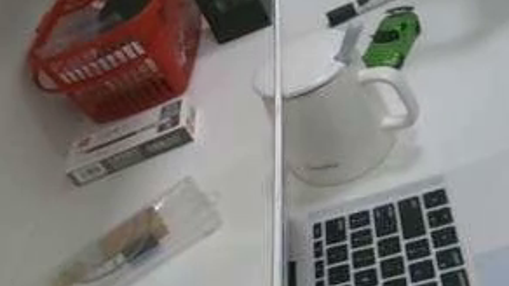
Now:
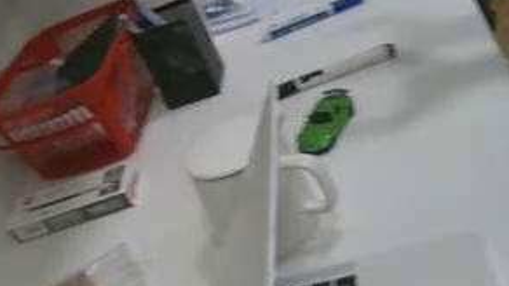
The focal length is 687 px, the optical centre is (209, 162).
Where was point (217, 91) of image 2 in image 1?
[268, 22]
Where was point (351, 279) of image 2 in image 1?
[441, 193]
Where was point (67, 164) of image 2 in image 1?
[118, 106]
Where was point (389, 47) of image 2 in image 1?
out of view
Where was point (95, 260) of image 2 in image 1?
[161, 195]
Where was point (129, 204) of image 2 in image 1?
[190, 139]
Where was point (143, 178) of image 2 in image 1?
[200, 113]
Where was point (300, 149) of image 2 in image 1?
[367, 70]
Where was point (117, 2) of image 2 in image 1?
out of view
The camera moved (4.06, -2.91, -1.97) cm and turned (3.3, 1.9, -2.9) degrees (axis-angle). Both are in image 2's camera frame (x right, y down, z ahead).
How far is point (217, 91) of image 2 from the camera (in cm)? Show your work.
Match in image 1: (268, 22)
Lens distortion: small
Corrected for the turn = (268, 22) rotated by (-3.3, -1.9, 2.9) degrees = (251, 66)
Shift in x = 251 - 217 = 34 px
Pixels from centre = 251 - 209 = 42 px
Depth = (focal length · move right - pixels from centre · move ahead) / shift = (687 · 4.06 - 42 · (-1.97)) / 34 = (2789.22 - (-82.74)) / 34 = 2871.96 / 34 = 84.5 cm
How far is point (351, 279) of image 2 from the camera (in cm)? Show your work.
Match in image 1: (441, 193)
Lens distortion: small
Corrected for the turn = (441, 193) rotated by (-3.3, -1.9, 2.9) degrees = (414, 243)
Shift in x = 414 - 351 = 63 px
Pixels from centre = 414 - 209 = 205 px
Depth = (focal length · move right - pixels from centre · move ahead) / shift = (687 · 4.06 - 205 · (-1.97)) / 63 = (2789.22 - (-403.85)) / 63 = 3193.07 / 63 = 50.7 cm
